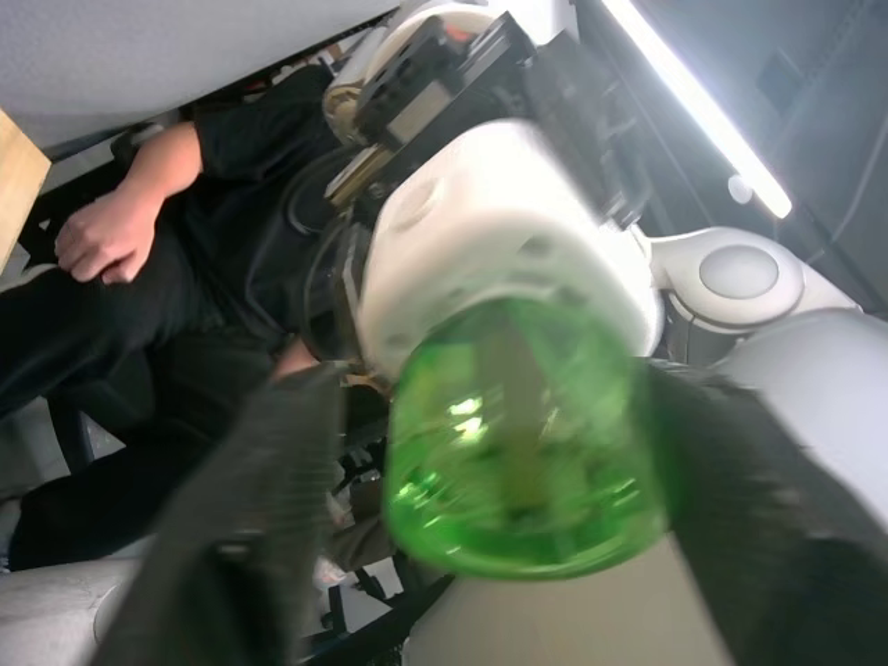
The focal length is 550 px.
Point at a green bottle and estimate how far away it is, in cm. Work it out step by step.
Location: (519, 475)
Endpoints: (525, 300), (525, 577)
Span in the image = 577 − 300 = 277 px
Physical span ≈ 4.9 cm
Depth = focal length × physical span / span in the image = 550 × 4.9 / 277 = 9.7 cm
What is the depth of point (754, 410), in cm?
7.9
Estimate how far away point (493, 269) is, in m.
0.098
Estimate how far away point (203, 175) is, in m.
0.821
